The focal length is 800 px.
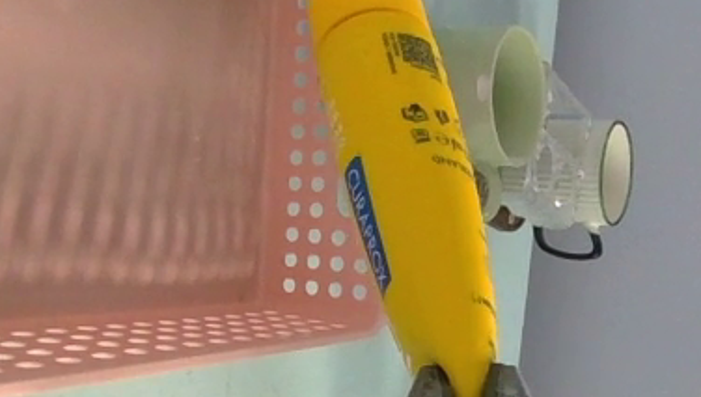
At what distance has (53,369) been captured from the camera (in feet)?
0.95

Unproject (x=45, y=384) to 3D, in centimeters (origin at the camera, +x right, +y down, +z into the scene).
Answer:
(-9.9, 6.2, 27.8)

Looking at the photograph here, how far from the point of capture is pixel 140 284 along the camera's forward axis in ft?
1.36

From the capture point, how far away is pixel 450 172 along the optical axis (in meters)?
0.16

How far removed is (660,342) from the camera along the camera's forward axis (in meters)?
0.81

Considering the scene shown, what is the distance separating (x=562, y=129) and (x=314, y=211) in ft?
0.76

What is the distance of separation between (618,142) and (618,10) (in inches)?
11.08

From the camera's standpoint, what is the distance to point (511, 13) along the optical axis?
0.77m

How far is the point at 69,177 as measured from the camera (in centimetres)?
38.4

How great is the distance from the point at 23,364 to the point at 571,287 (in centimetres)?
68.9

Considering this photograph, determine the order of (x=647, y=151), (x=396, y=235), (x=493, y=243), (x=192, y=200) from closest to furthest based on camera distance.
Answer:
(x=396, y=235), (x=192, y=200), (x=493, y=243), (x=647, y=151)

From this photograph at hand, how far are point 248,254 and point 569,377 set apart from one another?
0.52 meters

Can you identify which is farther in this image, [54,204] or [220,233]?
[220,233]

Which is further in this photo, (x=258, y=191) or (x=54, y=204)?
(x=258, y=191)

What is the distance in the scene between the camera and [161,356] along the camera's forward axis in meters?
0.32

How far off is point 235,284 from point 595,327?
0.52m

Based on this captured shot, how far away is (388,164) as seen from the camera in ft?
0.53

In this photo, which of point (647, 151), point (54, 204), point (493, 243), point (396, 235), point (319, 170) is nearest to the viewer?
point (396, 235)

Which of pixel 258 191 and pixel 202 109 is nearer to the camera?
pixel 202 109

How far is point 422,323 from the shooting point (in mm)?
143

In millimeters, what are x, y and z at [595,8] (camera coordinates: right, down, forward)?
(283, -219, 916)

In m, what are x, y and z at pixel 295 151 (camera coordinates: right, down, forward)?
(-0.030, -0.026, 0.482)

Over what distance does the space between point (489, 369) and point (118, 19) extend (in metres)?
0.32
